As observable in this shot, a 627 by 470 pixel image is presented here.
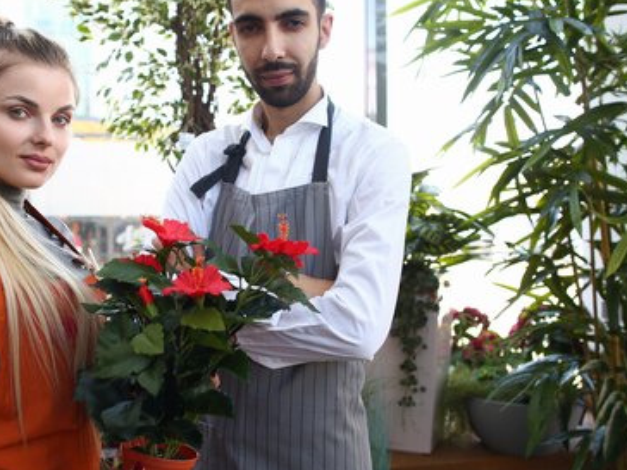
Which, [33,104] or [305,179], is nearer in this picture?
[33,104]

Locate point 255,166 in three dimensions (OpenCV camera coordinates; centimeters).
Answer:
(-12, -15, 170)

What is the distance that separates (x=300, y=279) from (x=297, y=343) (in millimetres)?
140

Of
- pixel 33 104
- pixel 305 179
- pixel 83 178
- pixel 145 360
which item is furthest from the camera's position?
pixel 83 178

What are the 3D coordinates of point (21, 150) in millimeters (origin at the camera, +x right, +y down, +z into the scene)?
(-401, -116, 1070)

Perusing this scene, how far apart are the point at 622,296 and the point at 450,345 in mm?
922

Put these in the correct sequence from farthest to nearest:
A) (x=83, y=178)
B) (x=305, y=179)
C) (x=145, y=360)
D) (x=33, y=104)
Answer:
(x=83, y=178) > (x=305, y=179) > (x=33, y=104) > (x=145, y=360)

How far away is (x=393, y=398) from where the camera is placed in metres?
3.00

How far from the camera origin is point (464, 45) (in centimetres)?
274

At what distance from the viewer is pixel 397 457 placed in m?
3.00

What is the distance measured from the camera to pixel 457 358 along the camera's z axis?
11.1 ft

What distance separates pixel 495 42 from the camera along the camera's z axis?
218 centimetres

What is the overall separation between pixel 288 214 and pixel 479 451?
1861 mm

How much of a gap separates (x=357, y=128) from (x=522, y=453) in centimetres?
184

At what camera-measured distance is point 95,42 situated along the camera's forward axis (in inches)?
145

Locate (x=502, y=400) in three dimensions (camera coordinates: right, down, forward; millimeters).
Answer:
(697, 614, 3051)

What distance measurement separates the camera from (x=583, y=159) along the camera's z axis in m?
2.28

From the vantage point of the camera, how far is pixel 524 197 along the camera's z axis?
98.3 inches

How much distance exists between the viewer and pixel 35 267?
106 centimetres

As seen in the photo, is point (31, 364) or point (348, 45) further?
point (348, 45)

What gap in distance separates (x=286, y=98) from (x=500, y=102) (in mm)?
816

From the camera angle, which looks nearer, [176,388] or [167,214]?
[176,388]

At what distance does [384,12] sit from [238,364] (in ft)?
11.5
